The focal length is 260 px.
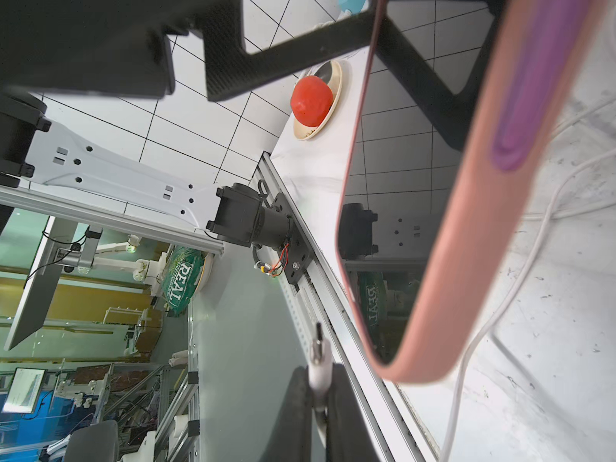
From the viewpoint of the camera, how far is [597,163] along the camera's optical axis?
0.565 ft

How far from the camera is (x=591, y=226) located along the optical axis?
168 mm

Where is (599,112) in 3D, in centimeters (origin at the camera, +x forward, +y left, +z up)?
(17.8, -21.0, 8.0)

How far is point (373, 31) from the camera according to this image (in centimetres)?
9.2

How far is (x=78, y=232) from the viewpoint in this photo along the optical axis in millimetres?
812

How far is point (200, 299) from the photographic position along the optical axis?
86.3 cm

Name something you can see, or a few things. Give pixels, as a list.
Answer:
- white charging cable (512, 292)

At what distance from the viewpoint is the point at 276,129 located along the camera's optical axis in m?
0.708

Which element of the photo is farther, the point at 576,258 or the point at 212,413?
the point at 212,413

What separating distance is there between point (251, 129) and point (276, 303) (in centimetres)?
43.7

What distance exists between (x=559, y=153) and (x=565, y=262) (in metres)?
0.079

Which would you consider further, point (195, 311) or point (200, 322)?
point (195, 311)

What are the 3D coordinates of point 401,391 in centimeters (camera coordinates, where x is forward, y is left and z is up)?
(24.6, -9.1, -14.5)

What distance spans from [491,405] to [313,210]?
13.19 inches

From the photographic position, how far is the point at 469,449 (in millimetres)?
192

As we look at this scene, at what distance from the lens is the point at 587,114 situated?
183mm

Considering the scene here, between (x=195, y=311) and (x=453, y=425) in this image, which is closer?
(x=453, y=425)

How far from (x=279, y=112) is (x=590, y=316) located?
0.680 m
